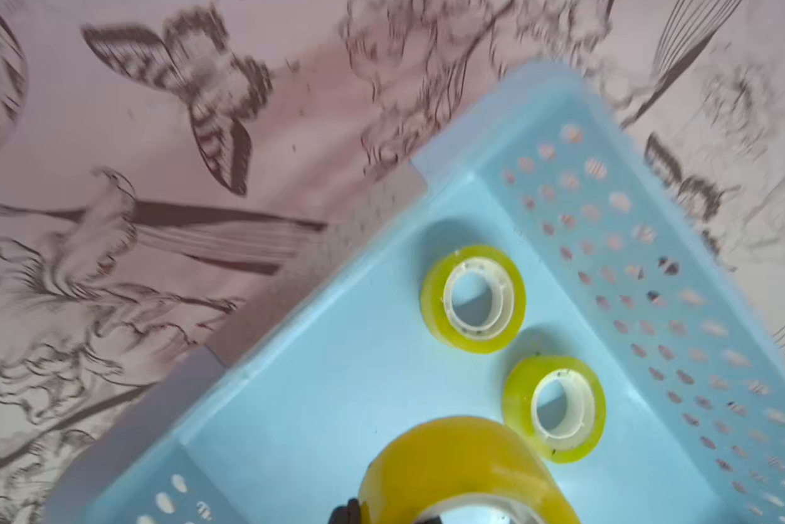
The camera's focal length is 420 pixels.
Query: Is the small yellow tape roll at column 484, row 262 narrow enough for a 70mm grip? Write 1 for yes and 0 for no.
Result: 1
Query: Taking the small yellow tape roll at column 484, row 262 as the reference, is the big yellow tape roll at column 459, row 463 closer or farther from the camera's point of view?
Result: Closer
Query: On screen, must the big yellow tape roll at column 459, row 463 move down or up to reach the small yellow tape roll at column 484, row 262?
Result: Up
